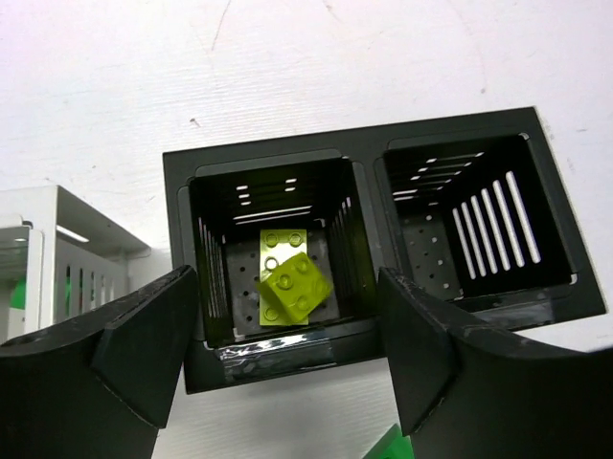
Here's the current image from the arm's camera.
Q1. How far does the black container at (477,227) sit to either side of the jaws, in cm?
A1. Right: 11.9 cm.

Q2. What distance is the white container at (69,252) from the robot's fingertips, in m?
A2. 0.119 m.

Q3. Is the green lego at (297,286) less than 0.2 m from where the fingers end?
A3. Yep.

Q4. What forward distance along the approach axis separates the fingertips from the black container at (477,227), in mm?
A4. 74 mm.

